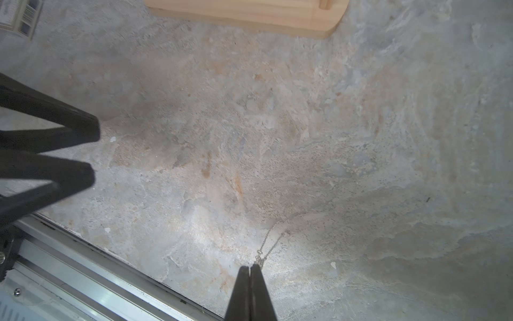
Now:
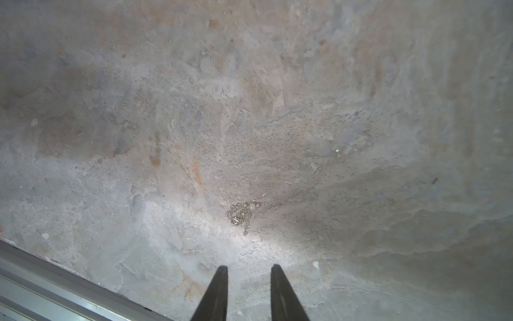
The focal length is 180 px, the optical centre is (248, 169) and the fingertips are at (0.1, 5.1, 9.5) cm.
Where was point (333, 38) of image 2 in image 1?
[346, 91]
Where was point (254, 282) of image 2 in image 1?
[281, 277]
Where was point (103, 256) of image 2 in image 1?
[153, 249]
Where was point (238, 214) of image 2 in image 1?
[270, 219]
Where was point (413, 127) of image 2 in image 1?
[408, 157]
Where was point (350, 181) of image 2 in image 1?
[361, 196]
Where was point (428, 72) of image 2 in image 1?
[417, 118]
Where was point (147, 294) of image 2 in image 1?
[187, 285]
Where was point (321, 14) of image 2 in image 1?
[337, 75]
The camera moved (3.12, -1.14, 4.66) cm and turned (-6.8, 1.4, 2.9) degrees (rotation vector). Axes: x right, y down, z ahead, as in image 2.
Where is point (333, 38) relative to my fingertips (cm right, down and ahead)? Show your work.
In image 1: (346, 91)
Lens distortion: small
Corrected for the turn = (346, 91) rotated by (6.8, -1.4, -2.9) degrees = (342, 60)
Parallax in y = 60 - 38 = 22 px
Pixels from centre = 60 - 169 = -109 px
Depth = (focal length * move down - pixels from centre * move ahead) / parallax = (180 * (-1.14) - (-109) * 4.66) / 22 = (-205.2 - (-507.94)) / 22 = 302.74 / 22 = 13.8 cm
Right of the camera: about 6.5 cm
Down from the camera: about -9.4 cm
Offset = (right, down, depth) - fingertips = (6.5, -9.4, 13.8) - (0.1, 5.1, 9.5) = (6.4, -14.5, 4.3) cm
Between the fingers? no
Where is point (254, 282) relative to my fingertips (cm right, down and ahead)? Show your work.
In image 1: (281, 277)
Lens distortion: small
Corrected for the turn = (281, 277) rotated by (6.8, -1.4, -2.9) degrees = (279, 248)
Parallax in y = 248 - 282 = -34 px
Pixels from centre = 248 - 169 = 79 px
Depth = (focal length * move down - pixels from centre * move ahead) / parallax = (180 * (-1.14) - 79 * 4.66) / (-34) = (-205.2 - 368.14) / (-34) = -573.34 / (-34) = 16.9 cm
Right of the camera: about 0.6 cm
Down from the camera: about 9.8 cm
Offset = (right, down, depth) - fingertips = (0.6, 9.8, 16.9) - (0.1, 5.1, 9.5) = (0.5, 4.7, 7.4) cm
Between the fingers? no
